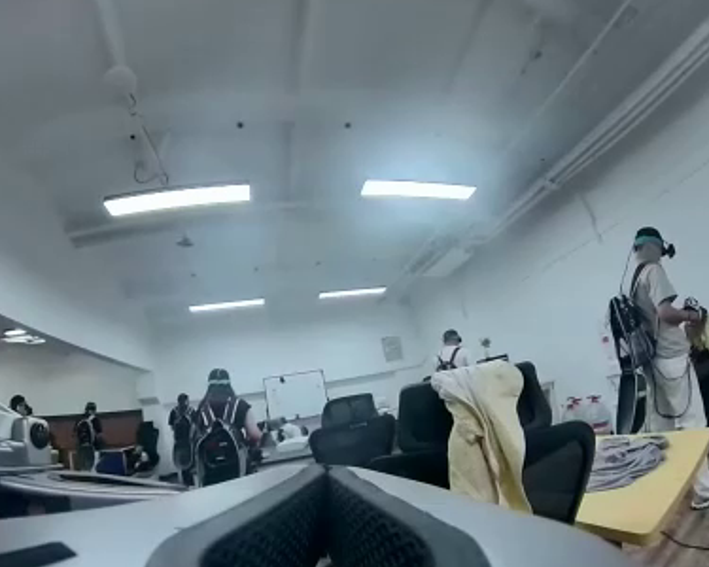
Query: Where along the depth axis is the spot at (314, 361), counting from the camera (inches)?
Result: roughly 215.5 in
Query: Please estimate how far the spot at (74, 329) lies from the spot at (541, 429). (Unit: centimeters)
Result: roughly 489.3 cm
